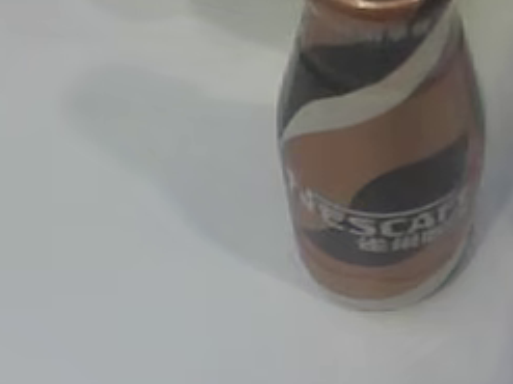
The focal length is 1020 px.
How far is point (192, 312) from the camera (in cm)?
32.9
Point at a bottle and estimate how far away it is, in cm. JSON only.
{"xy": [381, 127], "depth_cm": 24.4}
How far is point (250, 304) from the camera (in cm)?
33.0
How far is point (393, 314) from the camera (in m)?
0.328
